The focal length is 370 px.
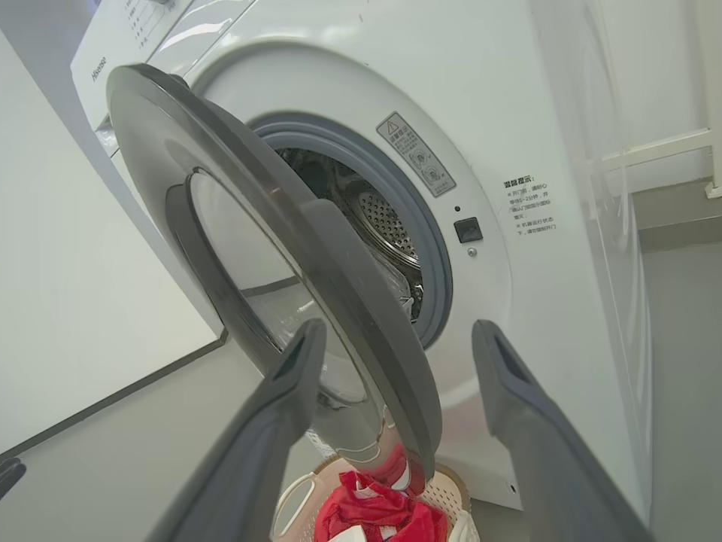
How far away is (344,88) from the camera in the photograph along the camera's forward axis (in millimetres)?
310

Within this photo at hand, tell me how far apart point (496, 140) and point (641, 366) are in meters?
0.38

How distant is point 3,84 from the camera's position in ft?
4.68

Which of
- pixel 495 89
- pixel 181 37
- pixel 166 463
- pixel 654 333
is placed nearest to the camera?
pixel 495 89

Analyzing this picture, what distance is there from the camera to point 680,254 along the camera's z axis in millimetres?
795

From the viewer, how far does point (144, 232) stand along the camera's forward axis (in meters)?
1.59

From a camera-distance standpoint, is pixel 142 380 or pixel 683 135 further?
pixel 142 380

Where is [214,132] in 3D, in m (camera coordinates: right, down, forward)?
(-0.074, -0.070, 0.190)

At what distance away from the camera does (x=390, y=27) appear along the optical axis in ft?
0.82

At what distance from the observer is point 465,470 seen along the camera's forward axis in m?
0.50

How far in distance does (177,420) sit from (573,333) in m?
1.37

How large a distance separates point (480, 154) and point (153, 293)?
5.615ft

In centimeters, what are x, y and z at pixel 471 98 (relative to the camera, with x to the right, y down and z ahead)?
(7.5, -11.8, 24.7)

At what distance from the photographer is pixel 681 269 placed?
0.75 meters

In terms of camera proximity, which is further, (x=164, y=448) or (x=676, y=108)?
(x=164, y=448)

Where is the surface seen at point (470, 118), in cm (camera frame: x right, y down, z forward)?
(7.6, -10.7, 25.4)

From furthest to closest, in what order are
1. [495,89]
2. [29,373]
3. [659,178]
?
[29,373]
[659,178]
[495,89]

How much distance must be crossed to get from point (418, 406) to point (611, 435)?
24.2cm

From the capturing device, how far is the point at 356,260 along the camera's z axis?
7.39 inches

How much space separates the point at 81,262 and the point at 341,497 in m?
1.58

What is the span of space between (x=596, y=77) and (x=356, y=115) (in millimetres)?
273

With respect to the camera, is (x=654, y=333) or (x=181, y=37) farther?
(x=654, y=333)

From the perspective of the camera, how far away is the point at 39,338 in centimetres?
160.5
